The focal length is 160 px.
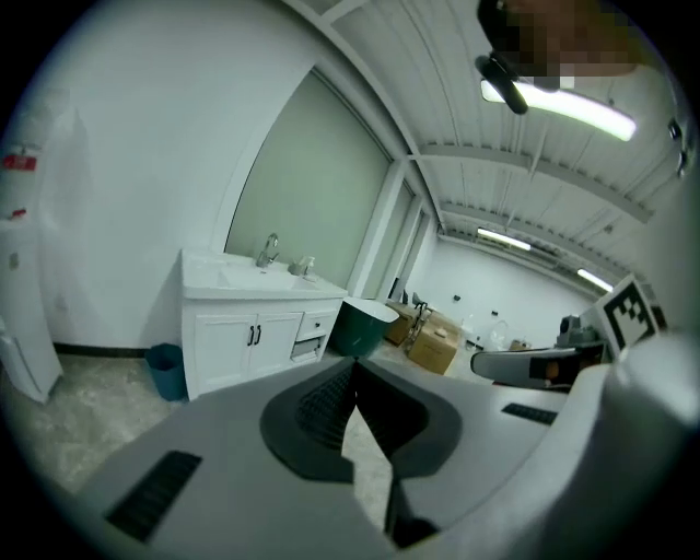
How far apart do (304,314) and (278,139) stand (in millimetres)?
1329

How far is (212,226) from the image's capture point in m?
0.797

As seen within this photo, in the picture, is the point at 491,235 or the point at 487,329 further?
the point at 487,329

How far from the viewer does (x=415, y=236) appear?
12.018 feet

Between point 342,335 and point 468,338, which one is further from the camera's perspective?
point 468,338

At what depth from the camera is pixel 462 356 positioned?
2962 mm

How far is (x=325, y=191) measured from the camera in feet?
4.963

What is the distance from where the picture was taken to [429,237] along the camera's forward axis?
3888 mm

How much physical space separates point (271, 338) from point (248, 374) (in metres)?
0.277

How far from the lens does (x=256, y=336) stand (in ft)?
2.530

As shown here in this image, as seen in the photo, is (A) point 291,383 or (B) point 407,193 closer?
(A) point 291,383

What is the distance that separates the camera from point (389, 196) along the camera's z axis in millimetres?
2103

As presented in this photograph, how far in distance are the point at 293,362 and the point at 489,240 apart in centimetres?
500.8

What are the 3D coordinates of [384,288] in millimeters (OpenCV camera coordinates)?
(587, 192, 3096)

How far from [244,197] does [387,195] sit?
1.779 meters

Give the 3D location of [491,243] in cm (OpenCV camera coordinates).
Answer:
(365.5, -92.3, 358.0)

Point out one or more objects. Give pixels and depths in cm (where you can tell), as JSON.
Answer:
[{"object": "blue bin", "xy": [166, 370]}, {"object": "white sink cabinet", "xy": [246, 335], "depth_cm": 72.3}]

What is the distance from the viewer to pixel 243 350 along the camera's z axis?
0.731 meters
